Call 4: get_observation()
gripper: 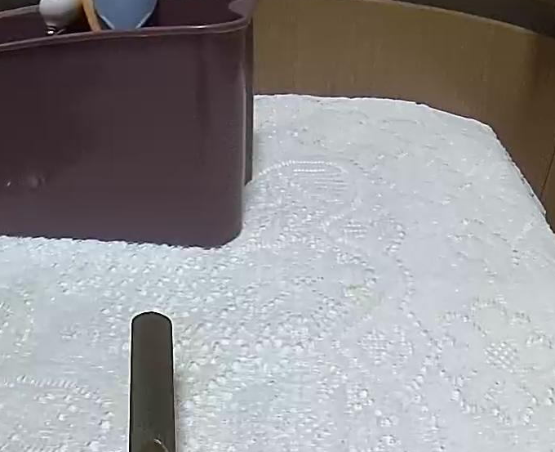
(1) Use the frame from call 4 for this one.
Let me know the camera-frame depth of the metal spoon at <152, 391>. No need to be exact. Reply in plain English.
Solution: Looks like 5 inches.
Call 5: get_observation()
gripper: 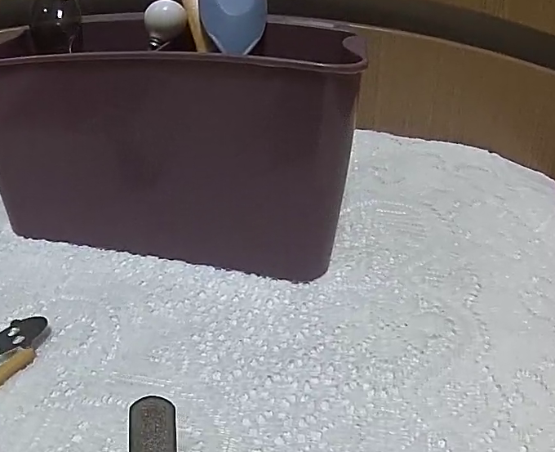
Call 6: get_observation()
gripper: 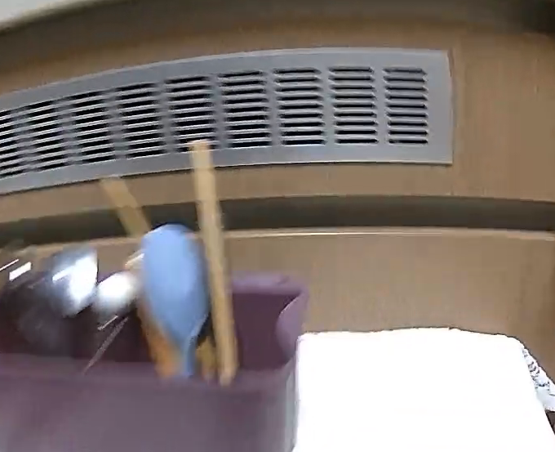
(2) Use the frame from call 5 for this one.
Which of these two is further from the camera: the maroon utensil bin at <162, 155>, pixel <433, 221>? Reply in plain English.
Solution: Pixel <433, 221>, by depth.
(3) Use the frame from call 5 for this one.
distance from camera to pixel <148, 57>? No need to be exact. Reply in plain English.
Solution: Depth: 7 inches.
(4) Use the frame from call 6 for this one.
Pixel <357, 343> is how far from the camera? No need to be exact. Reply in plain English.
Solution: 15 inches from the camera.
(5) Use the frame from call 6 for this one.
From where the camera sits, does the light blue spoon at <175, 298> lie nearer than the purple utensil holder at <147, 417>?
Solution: no
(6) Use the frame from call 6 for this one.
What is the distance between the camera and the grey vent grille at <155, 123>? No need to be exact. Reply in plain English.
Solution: Roughly 14 inches from the viewpoint.
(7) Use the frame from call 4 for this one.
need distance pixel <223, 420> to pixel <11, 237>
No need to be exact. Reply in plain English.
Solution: Roughly 6 inches in a straight line.
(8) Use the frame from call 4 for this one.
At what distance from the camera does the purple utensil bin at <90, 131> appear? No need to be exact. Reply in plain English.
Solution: Estimated at 8 inches.
